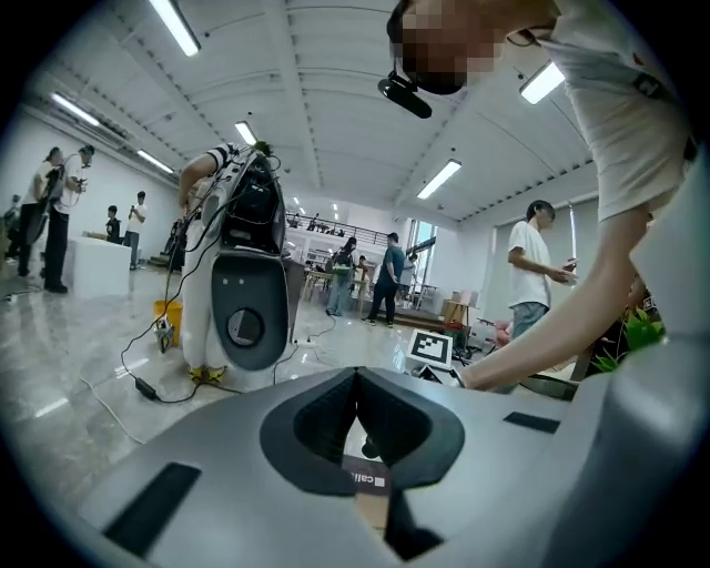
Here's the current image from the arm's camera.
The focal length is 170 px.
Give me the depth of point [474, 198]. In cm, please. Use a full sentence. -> Point [474, 198] lies at roughly 274.9 cm from the camera.
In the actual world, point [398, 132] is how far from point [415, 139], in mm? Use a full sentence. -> Measured in 3D, the distance from point [398, 132] to point [415, 139] is 261 mm.
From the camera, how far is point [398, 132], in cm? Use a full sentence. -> From the viewpoint of this photo, point [398, 132] is 181.9 cm away.
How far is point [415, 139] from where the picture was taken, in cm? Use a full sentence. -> The depth of point [415, 139] is 186.4 cm.
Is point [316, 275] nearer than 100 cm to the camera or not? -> no
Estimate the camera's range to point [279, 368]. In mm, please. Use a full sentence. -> The camera sees point [279, 368] at a depth of 1047 mm.
